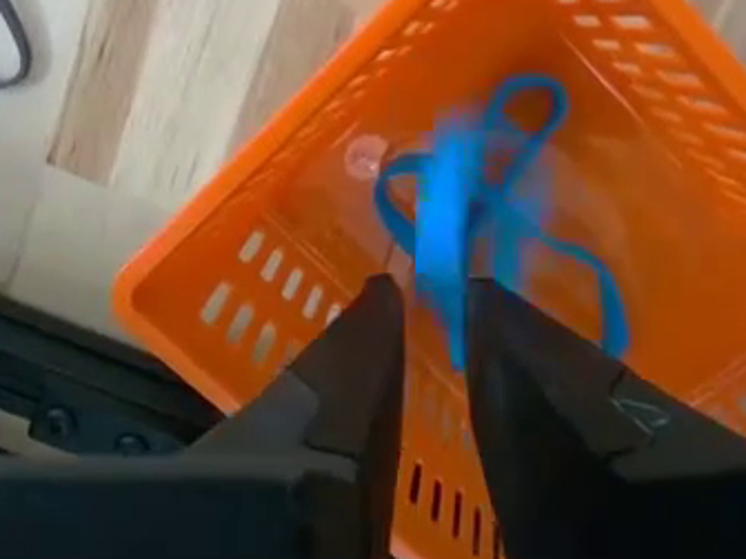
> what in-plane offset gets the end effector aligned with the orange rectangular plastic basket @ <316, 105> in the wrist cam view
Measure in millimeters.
19 to the left, then 26 up
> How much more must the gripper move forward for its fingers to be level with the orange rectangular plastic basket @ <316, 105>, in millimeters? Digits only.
23
